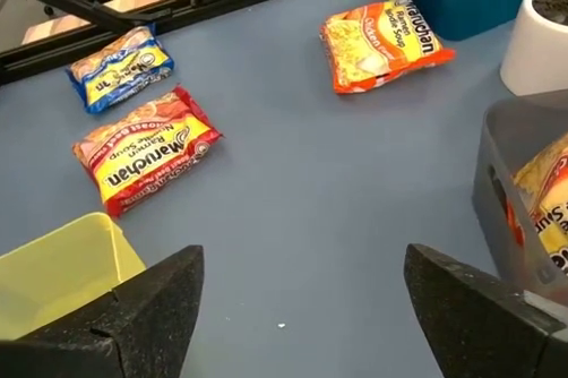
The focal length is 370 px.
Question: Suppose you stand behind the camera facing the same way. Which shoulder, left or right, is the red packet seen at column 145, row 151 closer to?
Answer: left

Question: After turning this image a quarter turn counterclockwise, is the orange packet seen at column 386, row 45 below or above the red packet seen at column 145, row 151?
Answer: above

